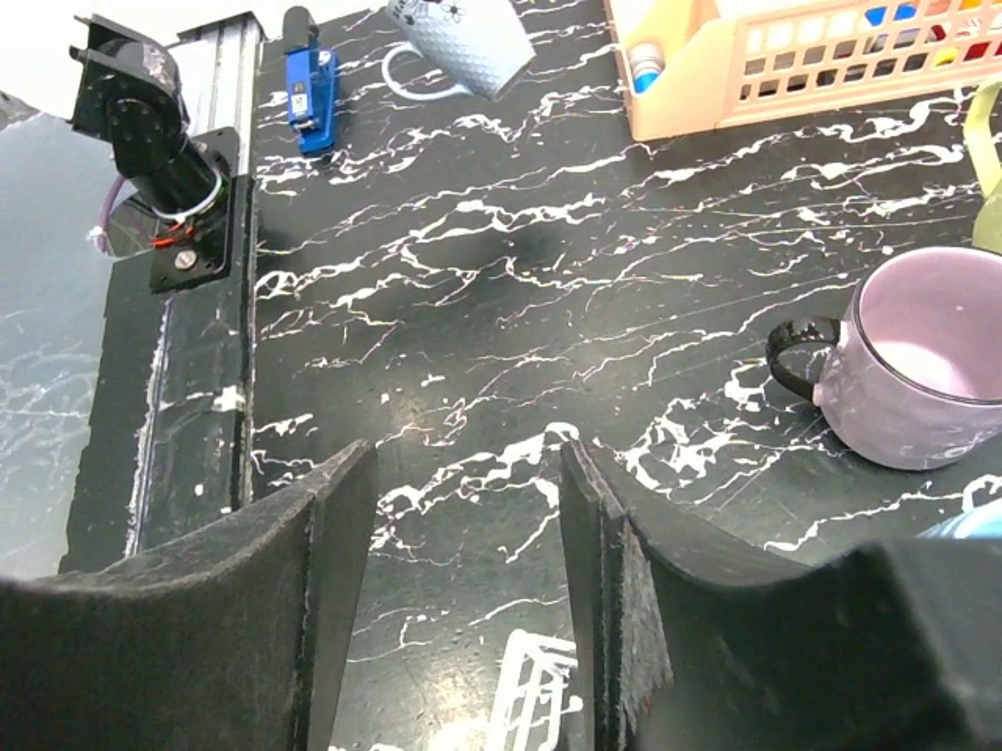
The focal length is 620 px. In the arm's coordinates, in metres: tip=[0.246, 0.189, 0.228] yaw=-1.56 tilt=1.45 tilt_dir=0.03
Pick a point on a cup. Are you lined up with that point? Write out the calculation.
Cup: pixel (905, 390)
Spot straight below the gripper: (553, 625)
Error right in the picture ≈ 0.170 m
Error up in the picture ≈ 0.073 m
Picture right, in the arm's axes = (cos(yaw), sin(yaw)) = (cos(-1.56), sin(-1.56)) = (0.011, -1.000)
Picture up, in the arm's axes = (-sin(yaw), cos(yaw)) = (1.000, 0.011)
Move = error right × picture right + error up × picture up = 0.170 × (0.011, -1.000) + 0.073 × (1.000, 0.011) = (0.075, -0.169) m
Target = tip + move = (0.246, 0.189) + (0.075, -0.169) = (0.321, 0.020) m
Length of the move = √(0.075² + (-0.169)²) = 0.185 m
Lined up (within 0.02 m)? 0.185 ≥ 0.02, so no
